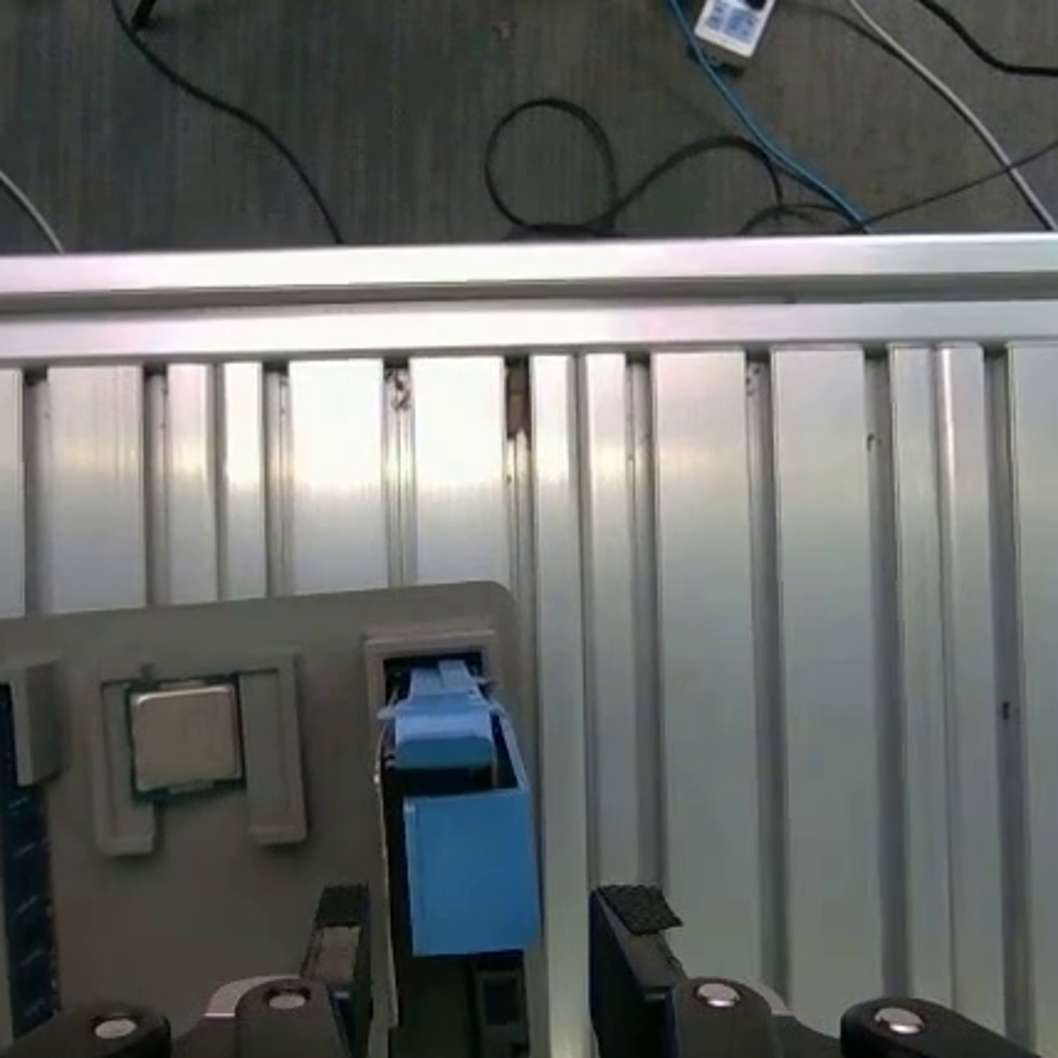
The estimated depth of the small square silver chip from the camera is 30.2 centimetres.
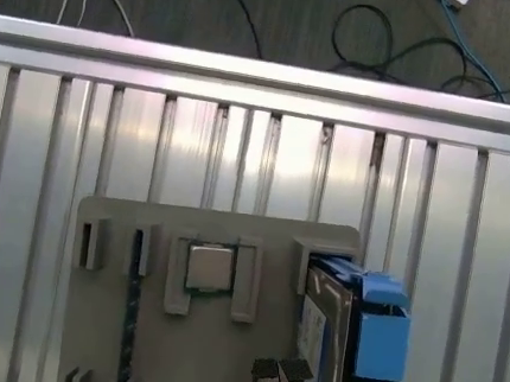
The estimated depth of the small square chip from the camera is 33.2 centimetres.
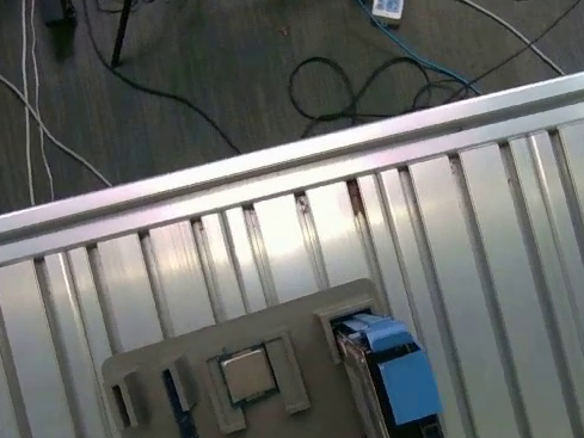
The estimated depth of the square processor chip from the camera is 33.1 centimetres.
